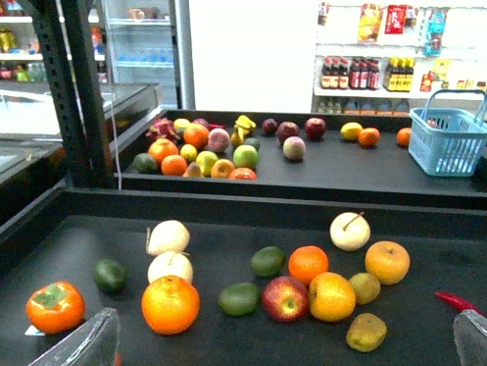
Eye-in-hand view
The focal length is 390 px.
1. Can I get the width of the red apple at (285, 297) in centimetres?
Approximately 7.9 cm.
2. Can I get the width of the cream pear at (350, 230) in centimetres?
Approximately 9.1 cm.
3. Between the red apple at (285, 297) and the cream pear at (350, 230), what's the distance in centimetres?
Around 28.6 cm, point to point.
4. If I'm looking through this camera, how far away is the small blue basket at (451, 137) in centimetres?
128.7 cm or so.
